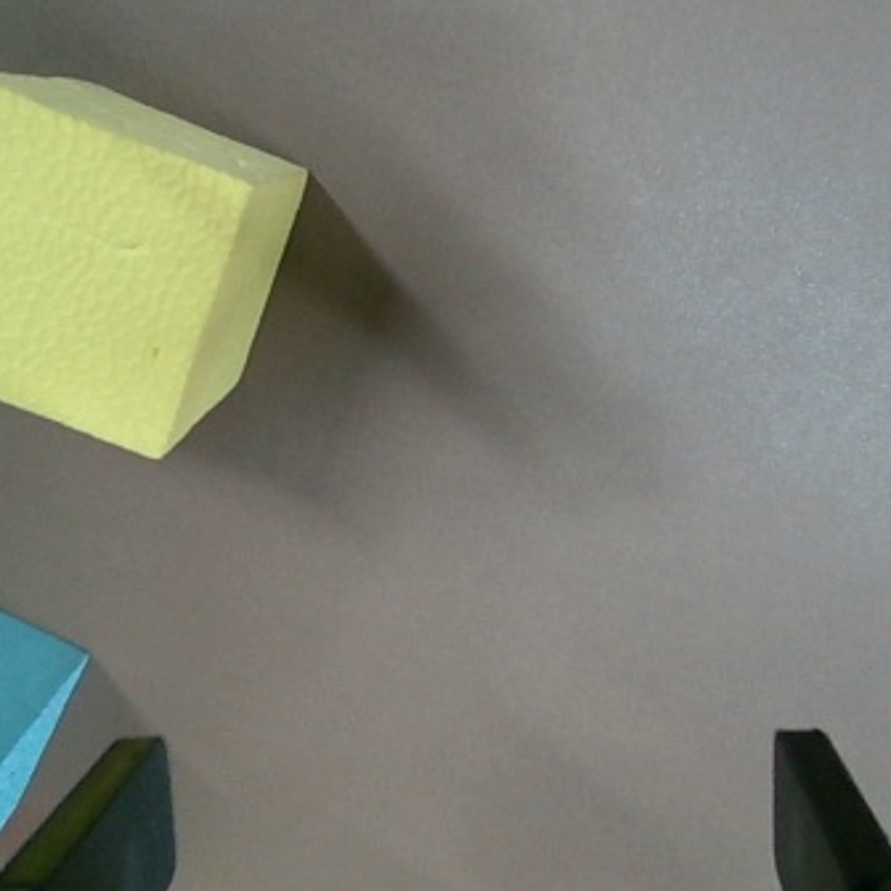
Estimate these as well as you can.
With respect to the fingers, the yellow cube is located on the left.
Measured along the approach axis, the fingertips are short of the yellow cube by 4.6 cm.
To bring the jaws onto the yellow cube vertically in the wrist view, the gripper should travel 7.8 cm up.
